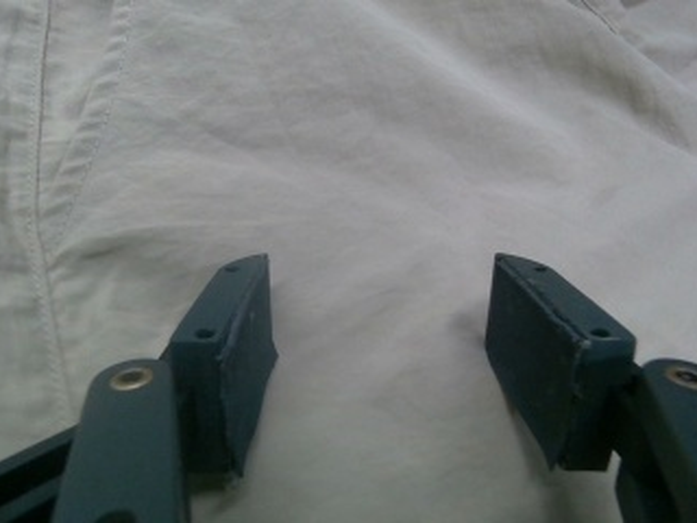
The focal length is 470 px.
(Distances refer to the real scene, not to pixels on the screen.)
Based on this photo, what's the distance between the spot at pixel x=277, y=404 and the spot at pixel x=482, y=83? About 0.154 meters, straight-line.
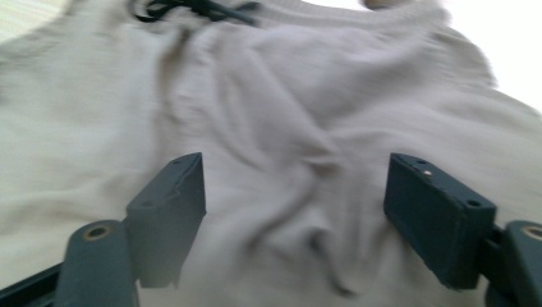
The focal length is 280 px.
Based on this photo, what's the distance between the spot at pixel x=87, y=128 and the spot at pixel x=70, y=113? About 0.029 meters, straight-line.
